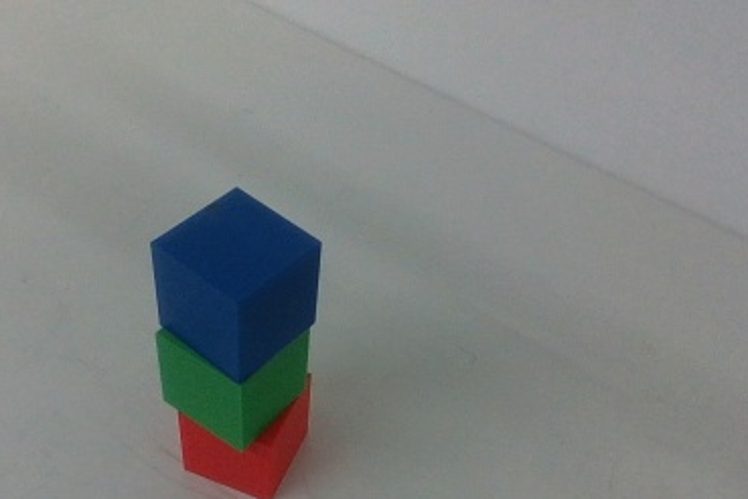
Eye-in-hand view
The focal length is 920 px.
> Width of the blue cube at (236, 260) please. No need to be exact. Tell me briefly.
I'd say 75 millimeters.
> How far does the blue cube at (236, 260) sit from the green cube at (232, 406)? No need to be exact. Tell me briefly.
Approximately 78 millimeters.
